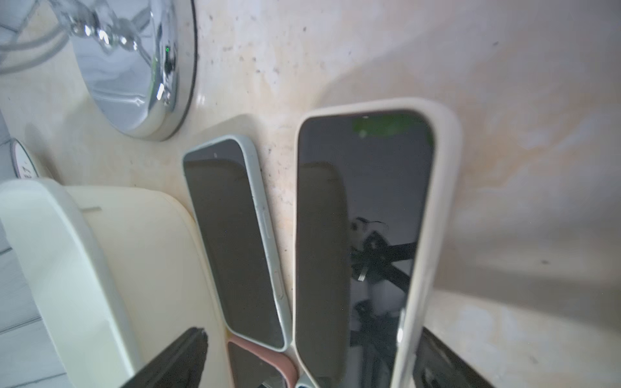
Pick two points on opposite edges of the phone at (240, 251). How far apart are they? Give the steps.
Real span ≈ 15.3 cm
Edges: (214, 139), (262, 345)
Span in pixels = sqrt((262 - 214)^2 + (345 - 139)^2) = 212 px
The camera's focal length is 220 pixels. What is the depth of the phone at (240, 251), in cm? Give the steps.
Depth = focal length * real span / span in pixels = 220 * 15.3 / 212 = 15.9 cm
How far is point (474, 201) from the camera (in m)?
0.09
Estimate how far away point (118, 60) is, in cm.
16.5
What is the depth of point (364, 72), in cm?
9.9
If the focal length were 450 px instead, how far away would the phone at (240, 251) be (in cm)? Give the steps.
Depth = focal length * real span / span in pixels = 450 * 15.3 / 212 = 32.5 cm
